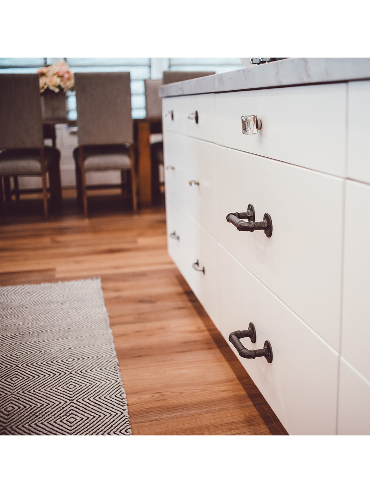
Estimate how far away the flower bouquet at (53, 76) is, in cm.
383.2
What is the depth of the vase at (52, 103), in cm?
400.4
